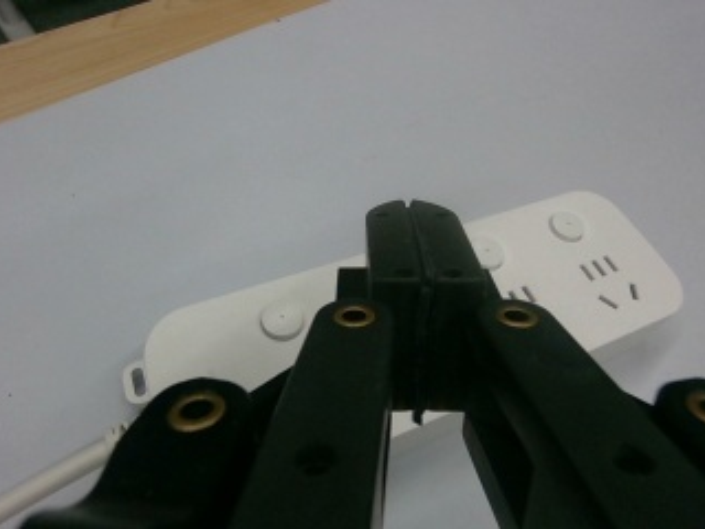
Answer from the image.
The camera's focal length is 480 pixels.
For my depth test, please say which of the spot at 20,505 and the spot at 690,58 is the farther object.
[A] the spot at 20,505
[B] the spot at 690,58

[B] the spot at 690,58

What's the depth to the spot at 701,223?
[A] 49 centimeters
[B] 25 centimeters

[B] 25 centimeters

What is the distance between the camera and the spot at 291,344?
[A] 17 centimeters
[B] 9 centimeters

[A] 17 centimeters

